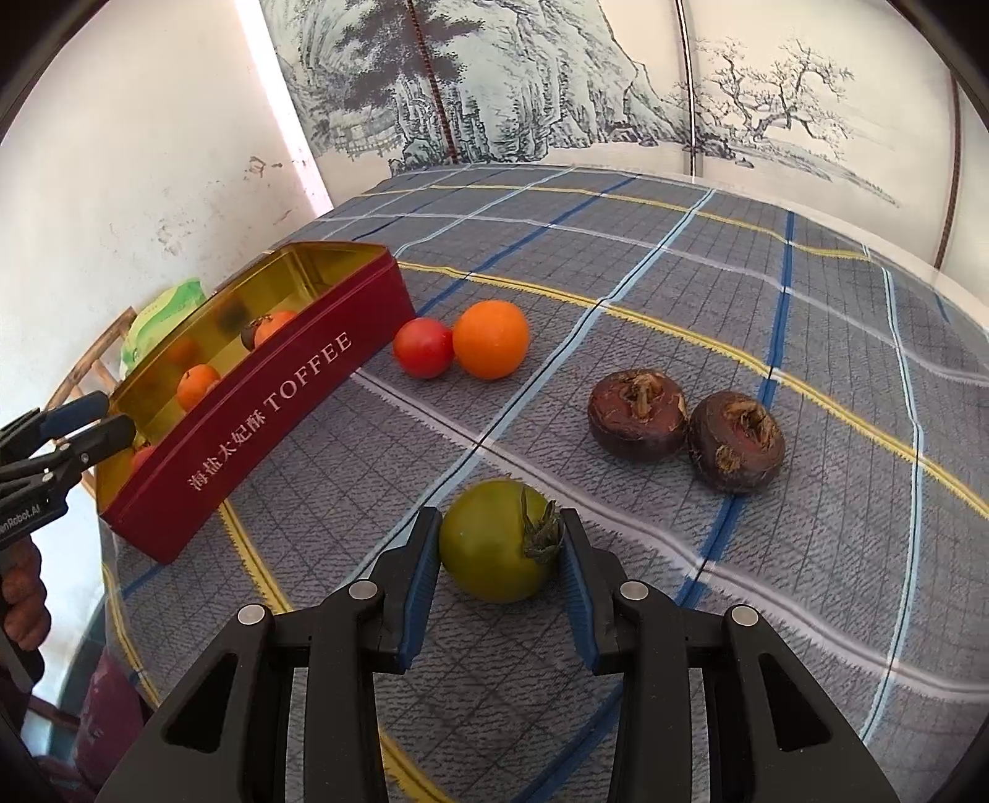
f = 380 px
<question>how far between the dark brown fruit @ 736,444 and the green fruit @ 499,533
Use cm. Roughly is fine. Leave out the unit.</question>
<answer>9</answer>
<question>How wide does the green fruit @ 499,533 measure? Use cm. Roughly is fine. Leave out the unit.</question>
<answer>3</answer>
